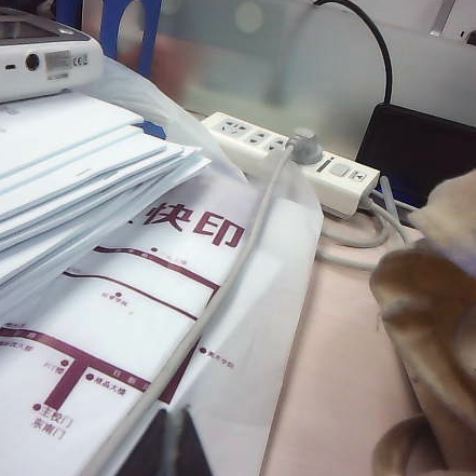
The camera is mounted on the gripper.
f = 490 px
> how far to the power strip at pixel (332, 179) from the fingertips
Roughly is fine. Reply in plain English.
401 mm away.
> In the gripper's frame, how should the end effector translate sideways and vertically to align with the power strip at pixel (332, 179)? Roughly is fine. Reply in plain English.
It's 113 mm right and 113 mm down.
